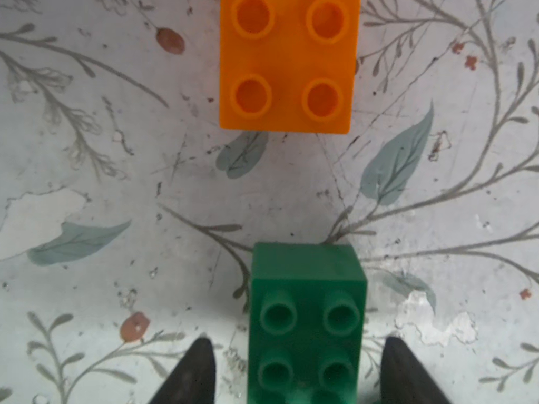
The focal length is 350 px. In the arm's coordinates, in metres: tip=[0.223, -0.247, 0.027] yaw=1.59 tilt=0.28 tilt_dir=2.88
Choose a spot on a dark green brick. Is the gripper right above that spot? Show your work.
Dark green brick: at (306, 363)
Going straight down, the gripper lands at: (303, 355)
Error right in the image: about 0.001 m
Error up in the image: about 0.000 m
Image right, in the arm's axes = (cos(yaw), sin(yaw)) = (cos(1.59), sin(1.59)) = (-0.019, 1.000)
Image up, in the arm's axes = (-sin(yaw), cos(yaw)) = (-1.000, -0.019)
Move = error right * image right + error up * image up = 0.001 * (-0.019, 1.000) + 0.000 * (-1.000, -0.019) = (0.000, 0.001) m
New position = tip + move = (0.223, -0.247) + (0.000, 0.001) = (0.223, -0.246) m
Distance to move = sqrt(0.000^2 + 0.001^2) = 0.001 m
Lined up (within 0.02 m)? 0.001 < 0.02, so yes
